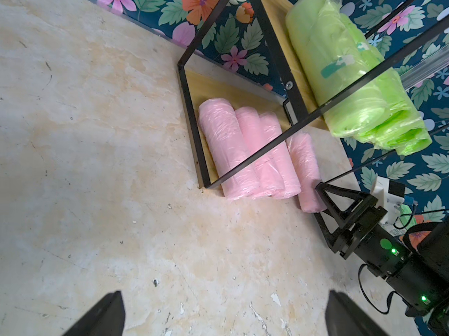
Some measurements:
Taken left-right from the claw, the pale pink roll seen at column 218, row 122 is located 1.6 cm left.
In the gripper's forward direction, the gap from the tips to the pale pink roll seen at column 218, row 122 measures 26.6 cm.
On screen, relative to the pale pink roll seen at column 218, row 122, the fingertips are lower.
